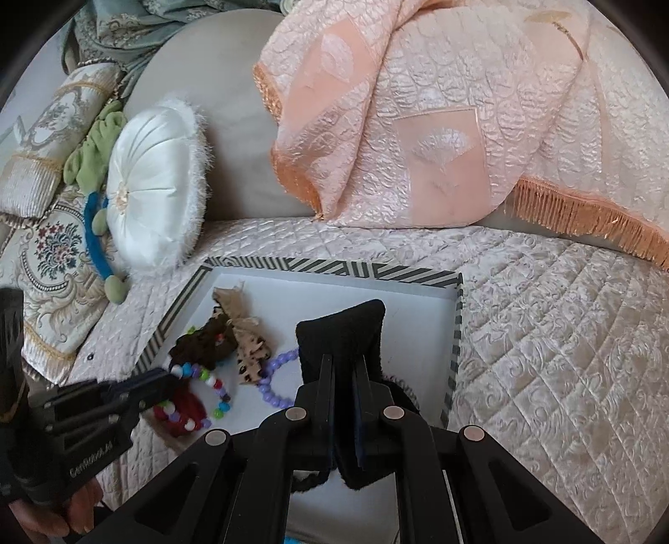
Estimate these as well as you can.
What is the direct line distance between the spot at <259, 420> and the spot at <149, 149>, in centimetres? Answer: 46.0 cm
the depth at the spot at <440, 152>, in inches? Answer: 9.0 in
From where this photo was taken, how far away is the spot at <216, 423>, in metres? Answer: 0.209 m
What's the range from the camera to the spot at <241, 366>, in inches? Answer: 8.7 in
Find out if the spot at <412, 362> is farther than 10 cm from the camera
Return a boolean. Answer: true
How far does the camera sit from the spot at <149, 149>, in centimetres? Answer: 30.5 cm
